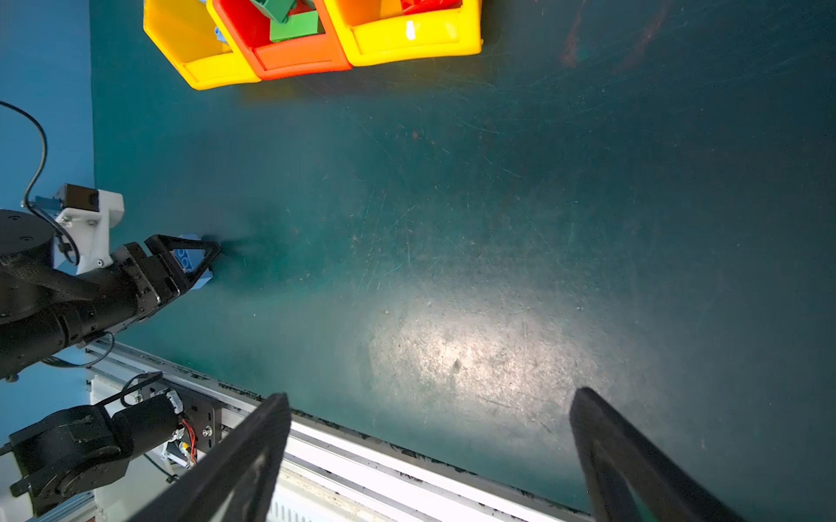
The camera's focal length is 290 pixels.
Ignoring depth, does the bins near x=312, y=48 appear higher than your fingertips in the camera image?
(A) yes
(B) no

(A) yes

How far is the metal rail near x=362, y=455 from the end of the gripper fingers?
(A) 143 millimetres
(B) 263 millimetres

(B) 263 millimetres

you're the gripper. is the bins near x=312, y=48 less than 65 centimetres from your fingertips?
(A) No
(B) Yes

(B) Yes

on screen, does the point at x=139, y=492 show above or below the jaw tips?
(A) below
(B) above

(A) below

